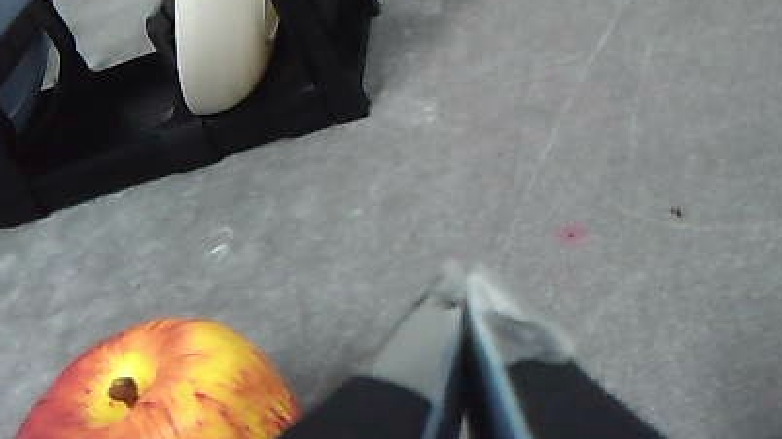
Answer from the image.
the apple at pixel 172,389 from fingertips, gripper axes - 7.4 cm left, then 7.0 cm down, then 6.7 cm forward
